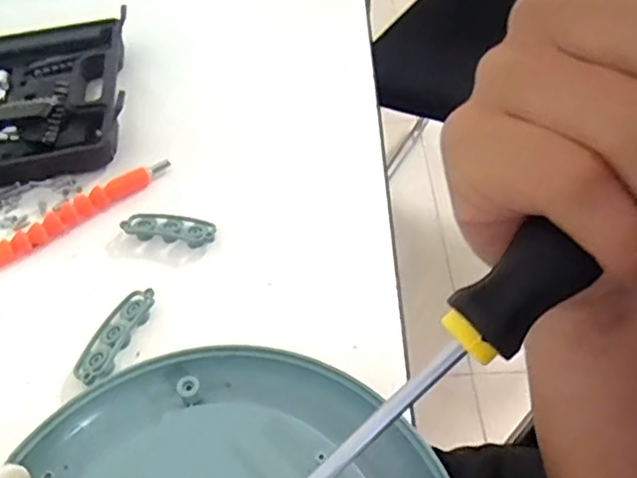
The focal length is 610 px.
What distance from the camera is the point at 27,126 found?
1.689 feet

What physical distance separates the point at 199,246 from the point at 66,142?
6.99 inches

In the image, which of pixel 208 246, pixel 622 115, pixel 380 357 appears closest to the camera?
pixel 622 115

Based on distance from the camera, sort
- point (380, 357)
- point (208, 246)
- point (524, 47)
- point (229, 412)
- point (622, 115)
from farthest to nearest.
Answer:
point (208, 246)
point (380, 357)
point (229, 412)
point (524, 47)
point (622, 115)

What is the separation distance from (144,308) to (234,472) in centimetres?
13.4

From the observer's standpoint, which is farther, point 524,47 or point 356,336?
point 356,336

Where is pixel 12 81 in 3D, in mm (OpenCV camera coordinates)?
(-288, -148, 567)

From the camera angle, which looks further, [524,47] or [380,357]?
[380,357]

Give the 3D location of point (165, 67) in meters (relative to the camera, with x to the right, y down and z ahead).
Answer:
(-0.157, -0.175, 0.626)

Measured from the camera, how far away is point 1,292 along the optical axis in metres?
0.417

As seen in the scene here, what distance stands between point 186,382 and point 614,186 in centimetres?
25.1

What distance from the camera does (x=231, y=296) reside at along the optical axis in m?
0.403

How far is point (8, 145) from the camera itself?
0.506 meters

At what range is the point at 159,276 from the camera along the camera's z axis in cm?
41.9

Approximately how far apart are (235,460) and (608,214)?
0.746 feet

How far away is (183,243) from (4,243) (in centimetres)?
12.8

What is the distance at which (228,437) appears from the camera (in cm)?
31.6

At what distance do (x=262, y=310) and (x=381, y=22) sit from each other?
196.0 cm

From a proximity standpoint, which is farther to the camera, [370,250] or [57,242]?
[57,242]

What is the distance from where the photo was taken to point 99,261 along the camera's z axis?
1.414 ft

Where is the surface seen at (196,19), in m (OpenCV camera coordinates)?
(-0.130, -0.232, 0.645)

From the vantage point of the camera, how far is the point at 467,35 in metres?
1.254

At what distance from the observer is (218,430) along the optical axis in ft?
1.051
